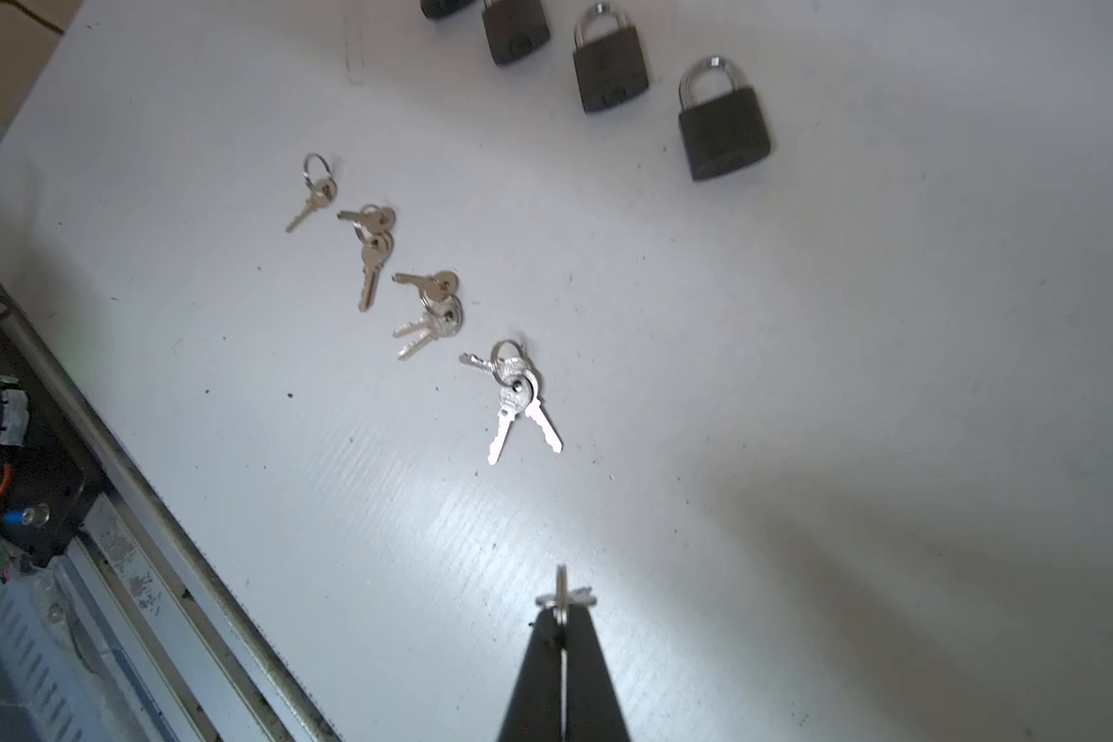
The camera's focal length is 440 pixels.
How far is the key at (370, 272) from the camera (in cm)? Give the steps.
Actual span ≈ 4.1 cm
Opposite edges: (360, 311), (381, 234)
Span in the image = √((381 − 360)² + (311 − 234)²) = 80 px
Distance from the camera = focal length × actual span / span in the image = 440 × 4.1 / 80 = 22.5 cm
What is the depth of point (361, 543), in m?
0.214
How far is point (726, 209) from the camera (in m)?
0.190
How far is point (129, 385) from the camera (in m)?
0.283
